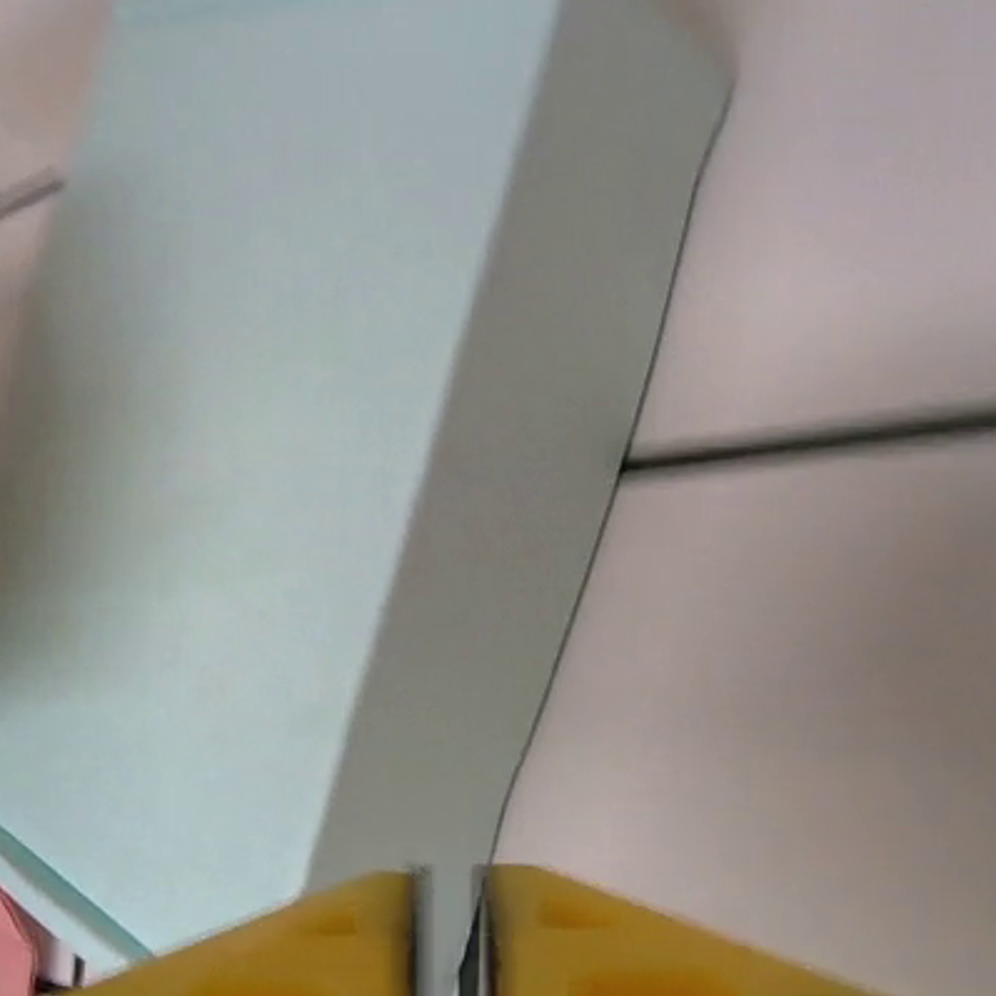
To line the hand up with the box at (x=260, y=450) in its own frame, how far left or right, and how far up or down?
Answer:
left 2.6 cm / up 2.5 cm
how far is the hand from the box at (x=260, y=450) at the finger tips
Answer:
~7.1 cm
